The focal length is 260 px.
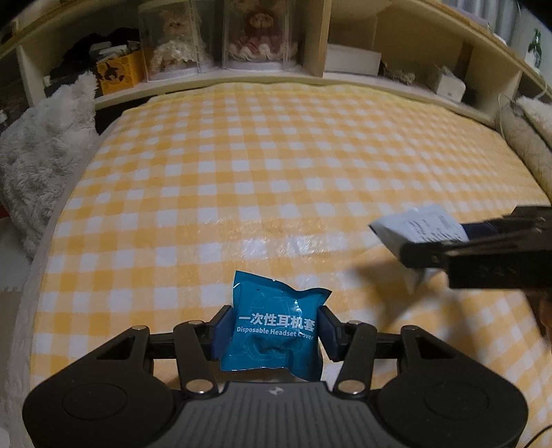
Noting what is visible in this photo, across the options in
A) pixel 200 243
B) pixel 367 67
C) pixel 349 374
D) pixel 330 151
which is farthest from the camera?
pixel 367 67

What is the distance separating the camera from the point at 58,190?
0.363m

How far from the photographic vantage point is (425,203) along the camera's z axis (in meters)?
0.296

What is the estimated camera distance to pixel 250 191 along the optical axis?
0.267 meters

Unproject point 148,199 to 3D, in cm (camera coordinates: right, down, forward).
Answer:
(-13.3, -5.6, 24.3)

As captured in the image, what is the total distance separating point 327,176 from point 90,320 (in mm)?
290

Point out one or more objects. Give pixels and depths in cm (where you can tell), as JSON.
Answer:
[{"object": "blue packet", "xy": [274, 327], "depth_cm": 13.6}, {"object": "orange box", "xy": [119, 71], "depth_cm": 40.2}, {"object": "fluffy white pillow", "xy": [45, 145]}, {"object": "white box", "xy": [352, 59], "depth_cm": 49.5}, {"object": "pale packet", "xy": [417, 227], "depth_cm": 18.2}, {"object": "bed", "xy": [276, 172], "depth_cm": 28.8}]

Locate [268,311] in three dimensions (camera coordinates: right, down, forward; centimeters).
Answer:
(-0.4, 3.3, 14.1)

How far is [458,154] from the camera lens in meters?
0.391

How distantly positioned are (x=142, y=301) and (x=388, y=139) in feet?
1.382

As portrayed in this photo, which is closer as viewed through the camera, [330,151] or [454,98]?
[330,151]

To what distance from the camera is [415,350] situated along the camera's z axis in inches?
2.91

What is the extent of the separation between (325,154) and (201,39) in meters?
0.447

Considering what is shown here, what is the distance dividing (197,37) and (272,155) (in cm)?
41.3

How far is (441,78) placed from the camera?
52.0cm

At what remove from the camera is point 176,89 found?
436mm

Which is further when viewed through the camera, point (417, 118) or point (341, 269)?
point (417, 118)

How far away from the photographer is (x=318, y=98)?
0.435m
